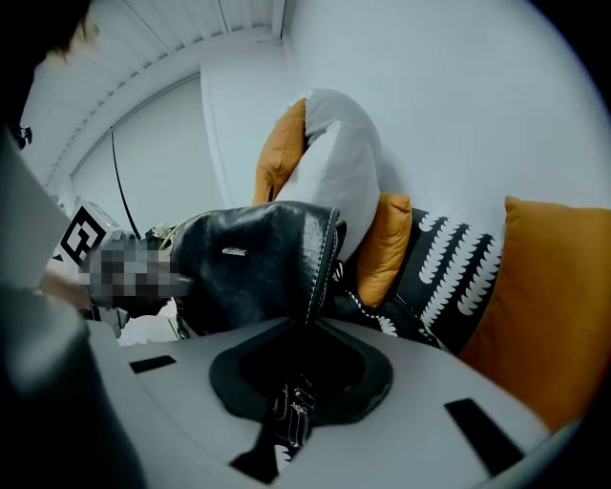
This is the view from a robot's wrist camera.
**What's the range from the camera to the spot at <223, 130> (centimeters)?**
It's about 113.5 centimeters away.

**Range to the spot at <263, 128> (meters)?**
Maybe 1.204 meters.

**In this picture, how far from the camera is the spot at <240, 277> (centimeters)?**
Around 13.8 centimeters.

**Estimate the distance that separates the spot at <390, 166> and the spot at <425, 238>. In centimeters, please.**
About 29.6 centimeters, straight-line.

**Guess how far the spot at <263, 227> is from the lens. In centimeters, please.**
It's about 13.0 centimeters away.

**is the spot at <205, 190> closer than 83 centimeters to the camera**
No.

